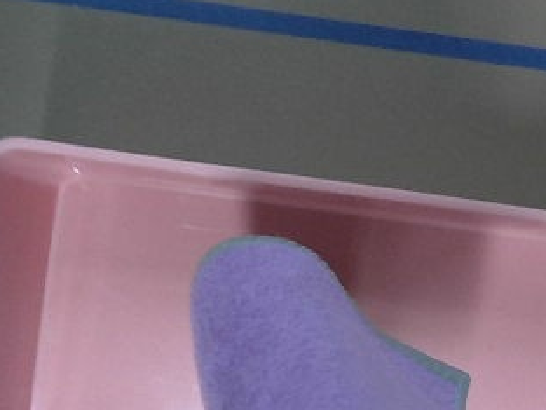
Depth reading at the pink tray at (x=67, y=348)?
370 mm
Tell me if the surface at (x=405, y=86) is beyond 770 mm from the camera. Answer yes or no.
No
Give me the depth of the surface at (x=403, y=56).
385 mm
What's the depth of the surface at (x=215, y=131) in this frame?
379 mm
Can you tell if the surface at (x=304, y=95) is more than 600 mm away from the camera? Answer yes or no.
No
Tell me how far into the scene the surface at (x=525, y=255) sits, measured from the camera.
385 mm
